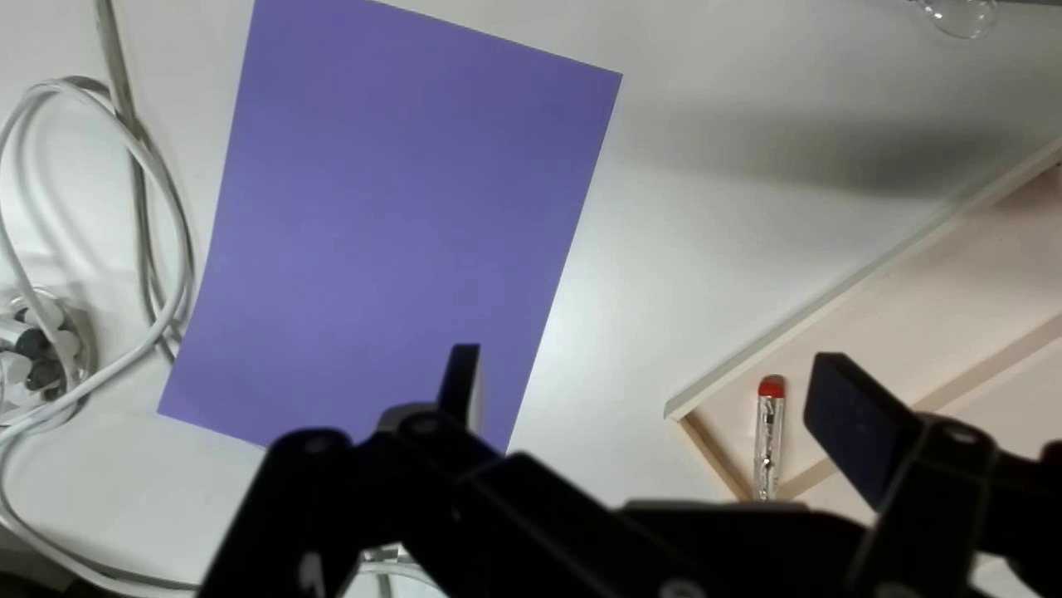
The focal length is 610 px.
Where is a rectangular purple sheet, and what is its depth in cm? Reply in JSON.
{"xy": [418, 127], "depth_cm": 41.2}
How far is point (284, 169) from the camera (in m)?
0.435
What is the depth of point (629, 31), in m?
0.377
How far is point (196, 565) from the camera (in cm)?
51.5
